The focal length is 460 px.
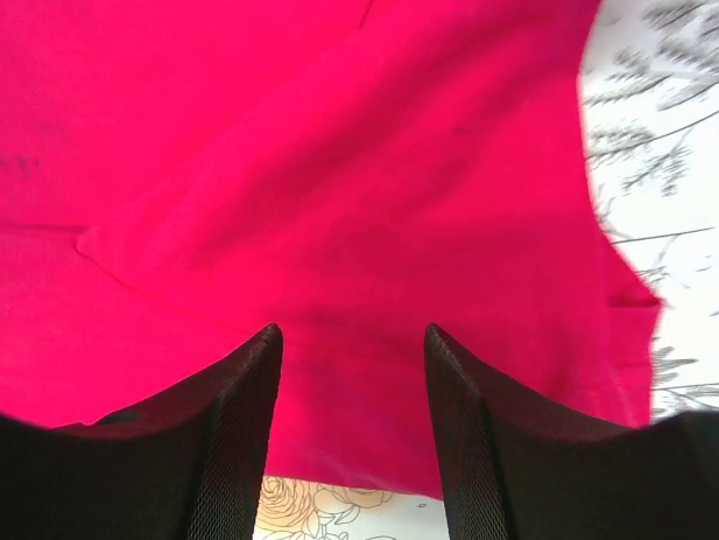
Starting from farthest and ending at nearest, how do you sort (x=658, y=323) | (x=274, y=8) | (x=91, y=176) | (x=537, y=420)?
(x=91, y=176) → (x=274, y=8) → (x=658, y=323) → (x=537, y=420)

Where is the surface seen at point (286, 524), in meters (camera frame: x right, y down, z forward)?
(-0.032, 0.110, 0.195)

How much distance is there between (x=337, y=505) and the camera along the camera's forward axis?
0.619 ft

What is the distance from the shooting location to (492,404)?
82mm

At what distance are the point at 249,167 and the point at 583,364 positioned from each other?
0.479 ft

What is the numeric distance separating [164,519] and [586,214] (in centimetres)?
15.1

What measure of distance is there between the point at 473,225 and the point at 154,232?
0.135 meters

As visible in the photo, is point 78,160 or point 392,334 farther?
point 78,160

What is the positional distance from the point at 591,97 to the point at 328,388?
144mm

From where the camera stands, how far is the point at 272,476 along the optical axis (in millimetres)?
194

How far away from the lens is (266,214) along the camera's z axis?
0.186m

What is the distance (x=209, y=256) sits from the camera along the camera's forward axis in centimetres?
19.5

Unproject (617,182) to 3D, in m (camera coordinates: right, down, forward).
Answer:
(0.088, -0.030, 0.157)

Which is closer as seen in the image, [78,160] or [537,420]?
[537,420]

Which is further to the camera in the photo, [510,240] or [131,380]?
[131,380]

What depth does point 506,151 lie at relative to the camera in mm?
161

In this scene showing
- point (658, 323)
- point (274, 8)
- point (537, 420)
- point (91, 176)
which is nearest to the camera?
point (537, 420)

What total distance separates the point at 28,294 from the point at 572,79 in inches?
10.14

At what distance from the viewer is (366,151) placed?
0.174 meters

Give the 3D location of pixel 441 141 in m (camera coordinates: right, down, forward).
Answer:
(0.030, -0.047, 0.167)

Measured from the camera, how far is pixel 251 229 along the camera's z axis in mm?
189

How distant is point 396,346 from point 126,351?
127 mm

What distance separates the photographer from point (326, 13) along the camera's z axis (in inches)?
6.88
